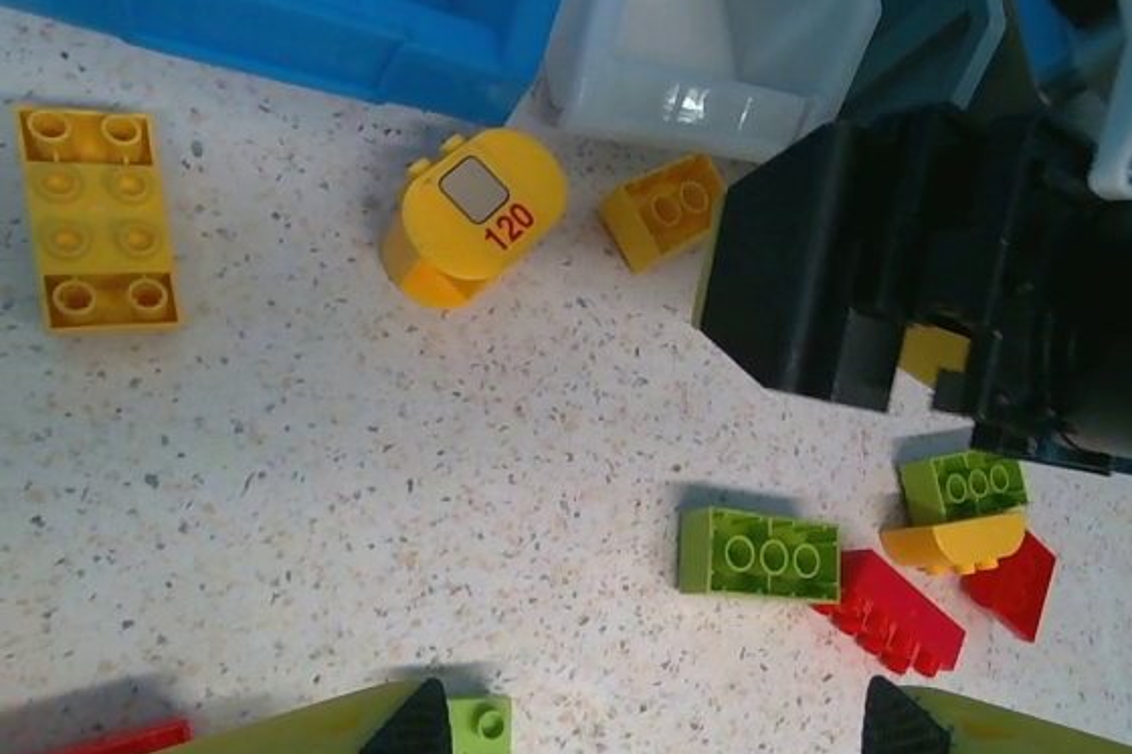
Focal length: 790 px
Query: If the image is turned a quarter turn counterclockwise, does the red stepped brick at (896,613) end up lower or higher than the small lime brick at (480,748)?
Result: higher
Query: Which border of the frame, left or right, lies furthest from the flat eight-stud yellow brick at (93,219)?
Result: right
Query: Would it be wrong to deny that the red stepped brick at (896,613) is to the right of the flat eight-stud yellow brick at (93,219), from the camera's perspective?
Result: yes
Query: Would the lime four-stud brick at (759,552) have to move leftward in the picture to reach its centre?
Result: yes
